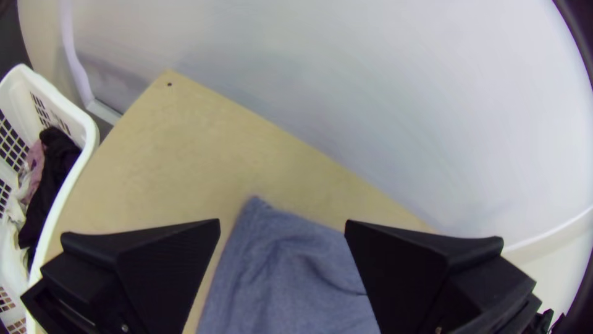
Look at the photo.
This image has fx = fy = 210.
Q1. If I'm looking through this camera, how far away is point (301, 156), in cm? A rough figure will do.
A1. 32 centimetres

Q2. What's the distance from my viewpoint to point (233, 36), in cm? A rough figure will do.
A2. 27 centimetres

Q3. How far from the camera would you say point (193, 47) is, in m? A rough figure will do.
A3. 0.29 metres

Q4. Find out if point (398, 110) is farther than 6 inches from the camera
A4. yes

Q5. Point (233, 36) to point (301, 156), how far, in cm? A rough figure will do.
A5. 21 centimetres

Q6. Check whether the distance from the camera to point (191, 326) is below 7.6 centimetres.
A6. no

